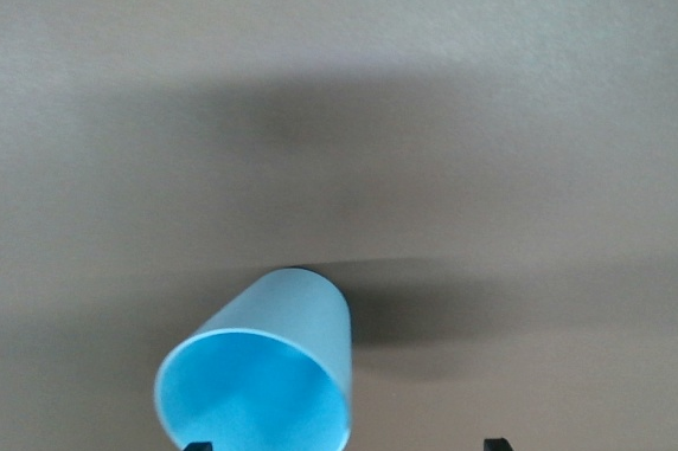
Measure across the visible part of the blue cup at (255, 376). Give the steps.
Actual span ≈ 7.6 cm
Endpoints: (157, 376), (350, 376)
Apparent span = 350 - 157 = 193 px
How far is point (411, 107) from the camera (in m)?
0.204
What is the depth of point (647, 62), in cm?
19.1
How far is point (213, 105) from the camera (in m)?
0.209
